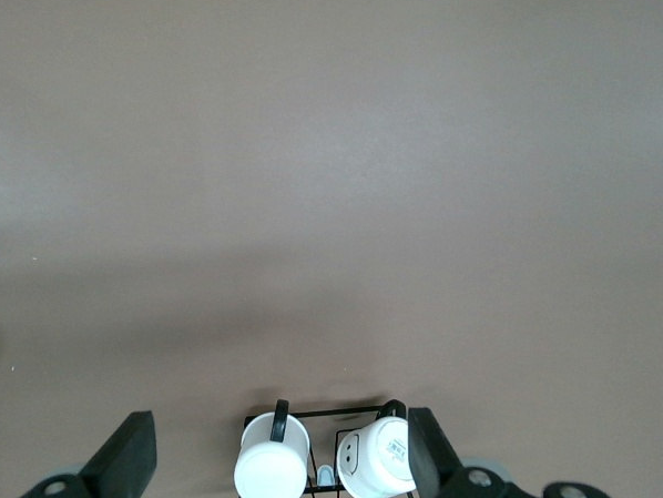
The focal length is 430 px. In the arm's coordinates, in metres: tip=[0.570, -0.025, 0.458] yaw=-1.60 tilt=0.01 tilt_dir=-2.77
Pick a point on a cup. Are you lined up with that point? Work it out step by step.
Cup: pixel (269, 471)
Going straight down, the gripper lands at: (299, 261)
Offset right in the image ≈ -0.034 m
Offset up in the image ≈ -0.228 m
Image right, in the arm's axes = (cos(yaw), sin(yaw)) = (cos(-1.60), sin(-1.60)) = (-0.029, -1.000)
Image up, in the arm's axes = (-sin(yaw), cos(yaw)) = (1.000, -0.029)
Move = offset right · image right + offset up · image up = -0.034 · (-0.029, -1.000) + (-0.228) · (1.000, -0.029) = (-0.227, 0.041) m
Goal = tip + move = (0.570, -0.025) + (-0.227, 0.041) = (0.343, 0.016) m
Distance to move = √((-0.227)² + 0.041²) = 0.231 m
Lined up (within 0.02 m)? 0.231 ≥ 0.02, so no
